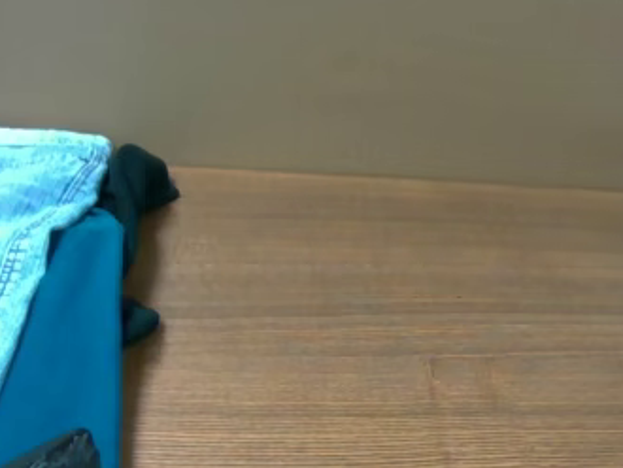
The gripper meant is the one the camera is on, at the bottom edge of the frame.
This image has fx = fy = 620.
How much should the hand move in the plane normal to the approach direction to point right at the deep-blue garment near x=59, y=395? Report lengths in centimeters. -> Left 16.8 centimeters, down 12.6 centimeters.
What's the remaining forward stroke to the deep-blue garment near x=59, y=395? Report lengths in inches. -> Approx. 6.4 inches.
